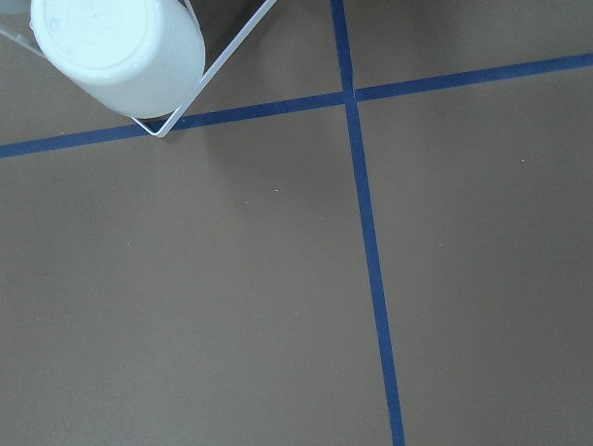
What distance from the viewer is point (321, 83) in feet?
1.207

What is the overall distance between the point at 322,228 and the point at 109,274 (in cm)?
18.5

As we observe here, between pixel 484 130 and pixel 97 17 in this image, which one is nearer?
pixel 97 17

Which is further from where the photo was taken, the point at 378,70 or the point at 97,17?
the point at 378,70

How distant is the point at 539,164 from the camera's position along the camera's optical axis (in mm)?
366

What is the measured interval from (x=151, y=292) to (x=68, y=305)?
0.239 ft

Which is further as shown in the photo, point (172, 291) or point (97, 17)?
point (172, 291)

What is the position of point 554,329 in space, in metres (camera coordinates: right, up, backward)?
(0.212, -0.087, -0.372)

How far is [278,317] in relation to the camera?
0.379 metres

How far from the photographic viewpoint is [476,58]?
0.363 metres

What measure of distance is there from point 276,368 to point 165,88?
24.7 centimetres

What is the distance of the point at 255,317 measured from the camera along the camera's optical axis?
38.0 cm

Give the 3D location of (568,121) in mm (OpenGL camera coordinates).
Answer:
(218, 82, -364)

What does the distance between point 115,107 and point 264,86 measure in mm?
151

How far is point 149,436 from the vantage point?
0.388m

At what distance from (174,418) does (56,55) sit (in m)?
0.305

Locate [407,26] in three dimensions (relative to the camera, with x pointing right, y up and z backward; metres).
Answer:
(0.089, 0.158, -0.364)

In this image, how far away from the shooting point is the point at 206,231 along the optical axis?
1.237 feet

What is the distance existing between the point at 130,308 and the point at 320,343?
0.536ft

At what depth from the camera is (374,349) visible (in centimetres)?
37.7

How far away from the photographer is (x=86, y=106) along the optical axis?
1.230 feet
